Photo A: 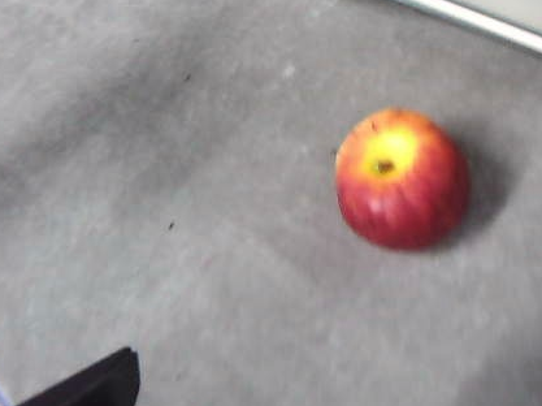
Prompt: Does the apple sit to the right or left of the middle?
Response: right

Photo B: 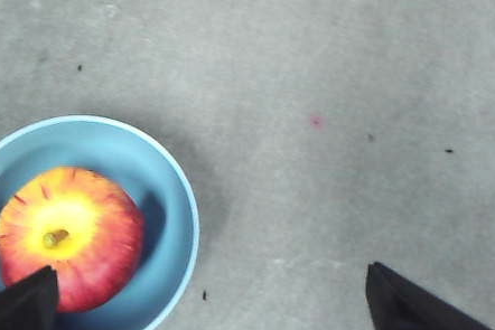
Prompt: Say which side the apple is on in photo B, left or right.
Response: left

